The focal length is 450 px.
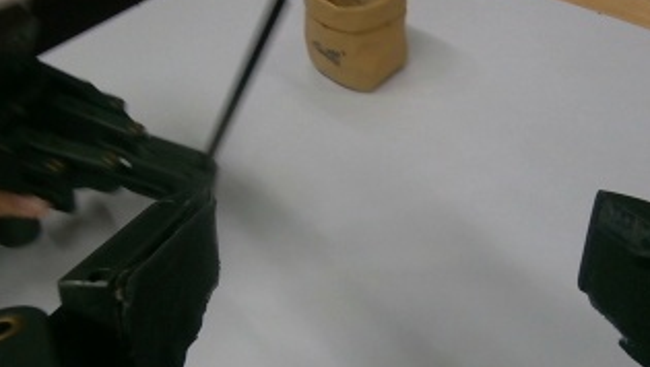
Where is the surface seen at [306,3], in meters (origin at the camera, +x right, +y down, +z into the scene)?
(-0.013, -0.133, 0.332)

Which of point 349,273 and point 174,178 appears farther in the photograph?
point 349,273

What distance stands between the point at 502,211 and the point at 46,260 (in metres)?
0.31

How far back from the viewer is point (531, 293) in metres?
0.24

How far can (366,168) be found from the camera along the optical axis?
0.32 meters

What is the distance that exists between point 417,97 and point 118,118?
0.21m

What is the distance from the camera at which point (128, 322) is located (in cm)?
6.4

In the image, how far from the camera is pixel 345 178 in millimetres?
315

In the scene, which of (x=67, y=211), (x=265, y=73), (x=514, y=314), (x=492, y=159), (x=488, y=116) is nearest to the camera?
(x=67, y=211)

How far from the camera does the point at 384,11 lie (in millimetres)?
309

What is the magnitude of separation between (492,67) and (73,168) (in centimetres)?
30.3

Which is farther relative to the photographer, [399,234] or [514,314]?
[399,234]

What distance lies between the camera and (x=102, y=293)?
0.06 meters

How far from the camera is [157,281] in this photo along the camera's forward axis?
2.76 inches

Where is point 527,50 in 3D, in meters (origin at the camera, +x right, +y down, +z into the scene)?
(0.167, -0.110, 0.360)

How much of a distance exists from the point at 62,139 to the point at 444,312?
213mm

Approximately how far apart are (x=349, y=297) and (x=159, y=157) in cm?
13.0

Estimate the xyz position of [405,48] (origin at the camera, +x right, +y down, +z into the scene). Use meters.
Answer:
(0.065, -0.108, 0.356)

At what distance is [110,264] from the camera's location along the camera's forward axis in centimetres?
6.5

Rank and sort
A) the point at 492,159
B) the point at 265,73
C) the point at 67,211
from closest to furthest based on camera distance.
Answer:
the point at 67,211
the point at 492,159
the point at 265,73

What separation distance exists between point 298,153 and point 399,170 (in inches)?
3.02

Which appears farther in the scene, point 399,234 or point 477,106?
point 477,106

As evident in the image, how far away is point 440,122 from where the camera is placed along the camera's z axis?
33.0cm
